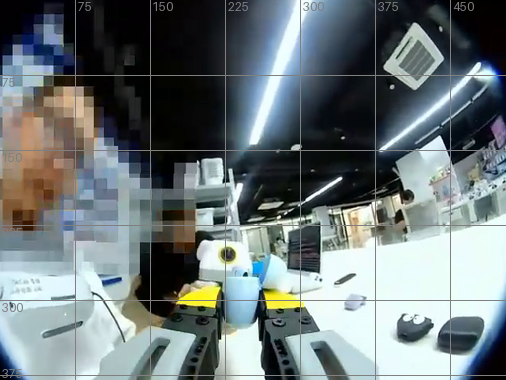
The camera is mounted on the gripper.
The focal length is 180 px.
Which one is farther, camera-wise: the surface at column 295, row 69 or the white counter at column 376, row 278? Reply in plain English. Looks like the surface at column 295, row 69.
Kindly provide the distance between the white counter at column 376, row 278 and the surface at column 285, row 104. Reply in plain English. Approximately 2.44 m.
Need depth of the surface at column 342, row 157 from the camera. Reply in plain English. Somewhere near 3.83 m.
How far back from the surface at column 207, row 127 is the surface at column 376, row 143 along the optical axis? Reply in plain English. 0.66 m more distance.
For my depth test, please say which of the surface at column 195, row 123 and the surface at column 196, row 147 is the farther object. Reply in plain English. The surface at column 196, row 147 is the more distant one.
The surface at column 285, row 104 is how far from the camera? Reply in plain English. Approximately 2.34 m.
